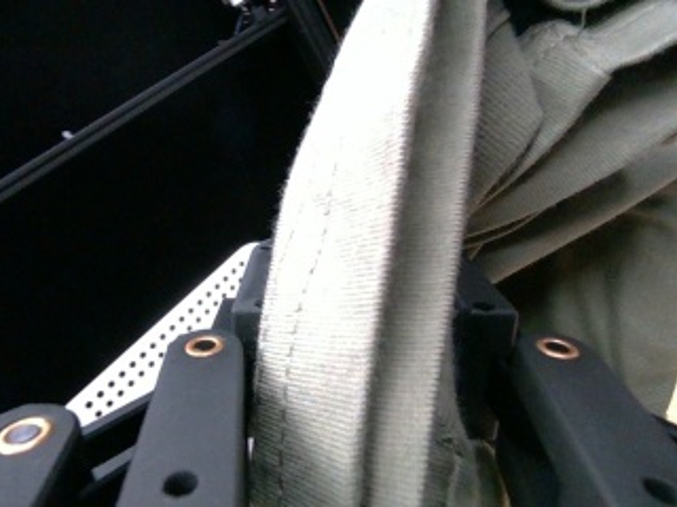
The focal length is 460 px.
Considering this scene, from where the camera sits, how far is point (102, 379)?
0.490 m

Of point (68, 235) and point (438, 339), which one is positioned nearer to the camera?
point (438, 339)

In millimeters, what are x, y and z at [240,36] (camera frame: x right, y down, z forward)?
(-279, -615, 1282)

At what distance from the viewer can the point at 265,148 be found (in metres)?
1.386

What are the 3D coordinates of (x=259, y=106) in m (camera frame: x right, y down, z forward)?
(-0.237, -0.439, 1.356)

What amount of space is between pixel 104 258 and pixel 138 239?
98 mm

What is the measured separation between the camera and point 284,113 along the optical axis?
4.632 feet

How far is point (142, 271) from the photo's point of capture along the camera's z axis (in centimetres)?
120.7

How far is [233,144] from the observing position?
52.13 inches

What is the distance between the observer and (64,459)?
5.4 centimetres

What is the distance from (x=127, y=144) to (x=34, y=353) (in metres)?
0.568

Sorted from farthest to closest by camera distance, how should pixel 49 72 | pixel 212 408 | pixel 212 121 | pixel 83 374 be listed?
pixel 212 121
pixel 83 374
pixel 49 72
pixel 212 408

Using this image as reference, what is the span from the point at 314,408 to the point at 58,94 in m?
1.236

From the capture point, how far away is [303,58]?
142.2 centimetres

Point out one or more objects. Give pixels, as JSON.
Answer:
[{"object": "cloth", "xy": [367, 277]}]

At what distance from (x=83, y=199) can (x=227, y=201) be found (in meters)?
0.387

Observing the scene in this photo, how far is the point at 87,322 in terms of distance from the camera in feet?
3.722

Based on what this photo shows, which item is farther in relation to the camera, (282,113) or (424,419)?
(282,113)
